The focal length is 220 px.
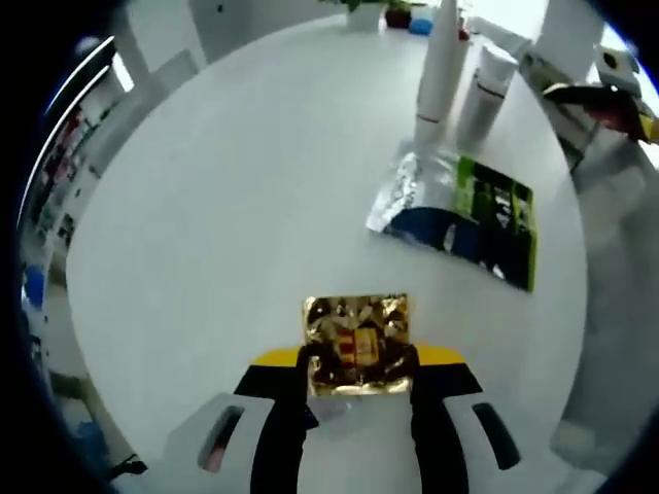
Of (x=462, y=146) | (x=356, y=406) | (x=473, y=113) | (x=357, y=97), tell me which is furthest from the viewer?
(x=357, y=97)

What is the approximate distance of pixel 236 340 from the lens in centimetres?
14.1

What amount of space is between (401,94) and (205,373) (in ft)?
1.293

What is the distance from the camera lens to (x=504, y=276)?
14.5 cm

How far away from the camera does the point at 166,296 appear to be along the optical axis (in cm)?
15.5

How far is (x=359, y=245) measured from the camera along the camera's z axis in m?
0.163

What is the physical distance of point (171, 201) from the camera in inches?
7.82

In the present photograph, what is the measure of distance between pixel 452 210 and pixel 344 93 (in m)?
0.229

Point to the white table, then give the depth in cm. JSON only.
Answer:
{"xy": [227, 206], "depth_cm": 18.6}

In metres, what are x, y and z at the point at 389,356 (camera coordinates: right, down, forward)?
(0.023, 0.061, 0.117)

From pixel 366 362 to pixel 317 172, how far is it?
0.163 m

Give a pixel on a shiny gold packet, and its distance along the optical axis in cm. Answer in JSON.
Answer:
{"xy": [356, 343], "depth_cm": 12.1}

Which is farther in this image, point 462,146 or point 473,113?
point 462,146

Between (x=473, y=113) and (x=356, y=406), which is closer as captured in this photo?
(x=356, y=406)

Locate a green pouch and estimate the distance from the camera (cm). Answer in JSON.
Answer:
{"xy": [460, 213], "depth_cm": 16.4}

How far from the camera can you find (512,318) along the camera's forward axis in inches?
5.30

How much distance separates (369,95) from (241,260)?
26.6 cm

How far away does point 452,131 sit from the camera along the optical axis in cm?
21.1

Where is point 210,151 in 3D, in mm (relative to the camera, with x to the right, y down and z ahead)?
(-186, -135, 224)

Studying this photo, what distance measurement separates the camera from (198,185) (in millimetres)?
202
